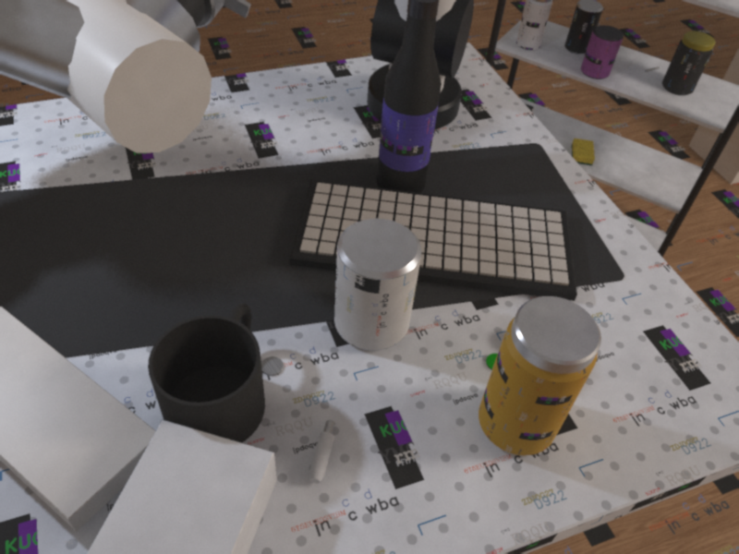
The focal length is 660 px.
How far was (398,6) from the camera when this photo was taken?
0.79 metres

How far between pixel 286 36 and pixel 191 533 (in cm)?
258.8

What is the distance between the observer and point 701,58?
1.57 metres

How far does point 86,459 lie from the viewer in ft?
1.71

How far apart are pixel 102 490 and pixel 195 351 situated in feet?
0.44

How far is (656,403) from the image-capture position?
61.9cm

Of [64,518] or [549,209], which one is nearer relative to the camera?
[64,518]

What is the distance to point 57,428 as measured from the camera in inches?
21.11

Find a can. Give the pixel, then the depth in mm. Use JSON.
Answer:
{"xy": [375, 283], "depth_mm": 561}

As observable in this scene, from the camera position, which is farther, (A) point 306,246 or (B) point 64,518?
(A) point 306,246

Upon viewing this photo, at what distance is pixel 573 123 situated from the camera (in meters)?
1.99

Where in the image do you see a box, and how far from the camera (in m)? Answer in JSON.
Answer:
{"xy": [63, 427], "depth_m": 0.537}

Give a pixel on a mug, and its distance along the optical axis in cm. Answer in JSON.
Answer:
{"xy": [211, 374], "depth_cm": 60.5}

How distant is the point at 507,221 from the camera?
74.9 centimetres

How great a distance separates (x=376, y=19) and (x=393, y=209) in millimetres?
241

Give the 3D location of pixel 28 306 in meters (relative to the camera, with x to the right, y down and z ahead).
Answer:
(-0.333, 0.028, 0.647)

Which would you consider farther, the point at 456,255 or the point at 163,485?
the point at 456,255

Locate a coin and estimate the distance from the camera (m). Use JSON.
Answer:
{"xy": [272, 366], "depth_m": 0.617}

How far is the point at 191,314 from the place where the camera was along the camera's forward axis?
653 millimetres

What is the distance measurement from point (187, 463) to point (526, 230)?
17.38 inches

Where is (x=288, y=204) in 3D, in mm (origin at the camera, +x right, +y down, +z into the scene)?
(-94, -84, 769)
